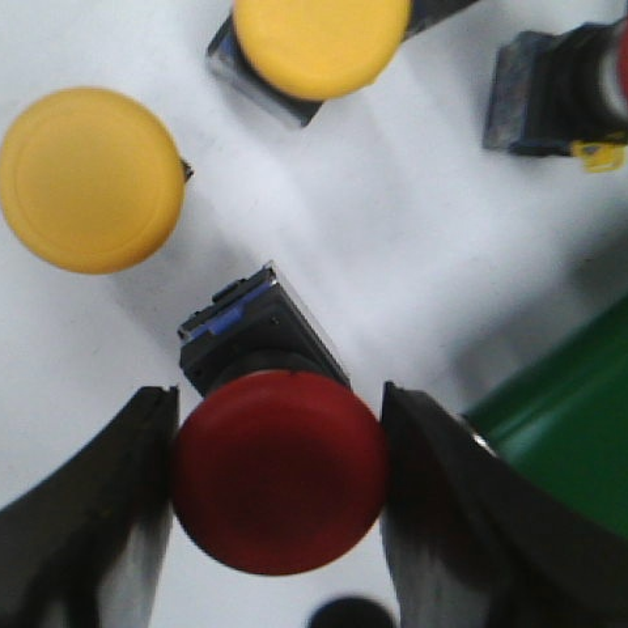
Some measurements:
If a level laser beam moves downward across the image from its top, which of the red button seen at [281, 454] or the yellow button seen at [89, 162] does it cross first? The yellow button.
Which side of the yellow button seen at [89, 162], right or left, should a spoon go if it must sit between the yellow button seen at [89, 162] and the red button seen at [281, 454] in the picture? Right.
